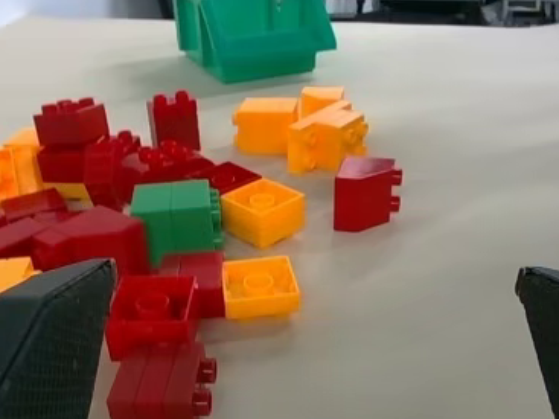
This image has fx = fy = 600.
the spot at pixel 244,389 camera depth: 8.5 inches
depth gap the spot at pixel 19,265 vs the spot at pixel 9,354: 7.2 inches
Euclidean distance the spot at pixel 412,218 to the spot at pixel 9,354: 11.2 inches
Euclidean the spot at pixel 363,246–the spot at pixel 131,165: 5.2 inches
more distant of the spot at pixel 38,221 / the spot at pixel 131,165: the spot at pixel 131,165
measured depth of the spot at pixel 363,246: 12.0 inches
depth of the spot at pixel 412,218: 13.0 inches
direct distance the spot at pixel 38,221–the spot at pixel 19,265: 1.4 inches
